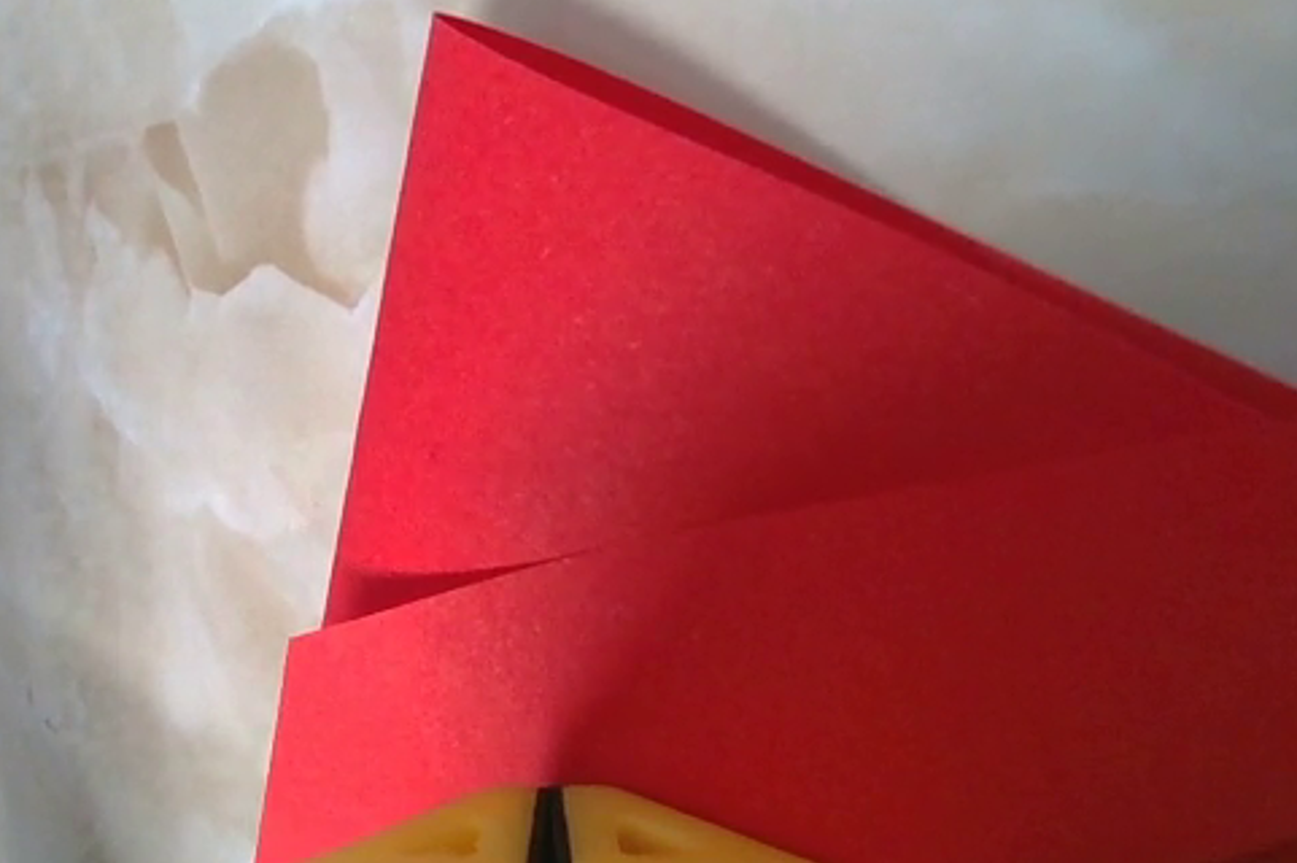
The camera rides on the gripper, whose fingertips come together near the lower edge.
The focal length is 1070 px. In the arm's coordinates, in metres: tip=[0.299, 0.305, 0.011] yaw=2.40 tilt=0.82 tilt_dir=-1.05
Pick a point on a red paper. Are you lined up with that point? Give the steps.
Red paper: at (651, 324)
Going straight down, the gripper lands at: (582, 822)
Offset right in the image ≈ 0.009 m
Offset up in the image ≈ 0.046 m
Image right, in the arm's axes = (cos(yaw), sin(yaw)) = (cos(2.40), sin(2.40)) = (-0.737, 0.675)
Image up, in the arm's axes = (-sin(yaw), cos(yaw)) = (-0.675, -0.737)
Move = offset right × image right + offset up × image up = 0.009 × (-0.737, 0.675) + 0.046 × (-0.675, -0.737) = (-0.038, -0.028) m
Goal = tip + move = (0.299, 0.305) + (-0.038, -0.028) = (0.261, 0.277) m
Distance to move = √((-0.038)² + (-0.028)²) = 0.047 m
Lined up (within 0.02 m)? 0.047 ≥ 0.02, so no
